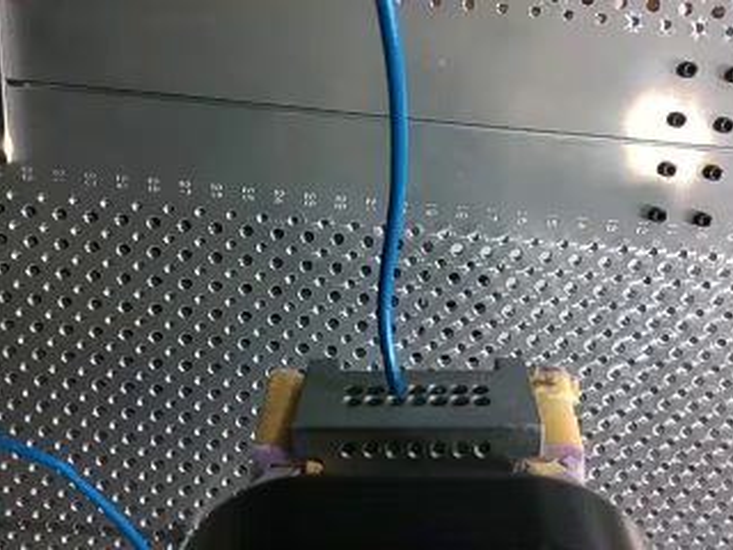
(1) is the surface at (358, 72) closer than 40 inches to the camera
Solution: yes
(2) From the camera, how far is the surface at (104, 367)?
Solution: about 19.4 inches
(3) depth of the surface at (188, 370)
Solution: about 19.4 inches
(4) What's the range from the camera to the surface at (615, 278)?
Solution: about 18.2 inches
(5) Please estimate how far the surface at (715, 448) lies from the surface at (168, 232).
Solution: about 16.3 inches
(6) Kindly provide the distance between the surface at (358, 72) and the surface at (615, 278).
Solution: about 8.6 inches
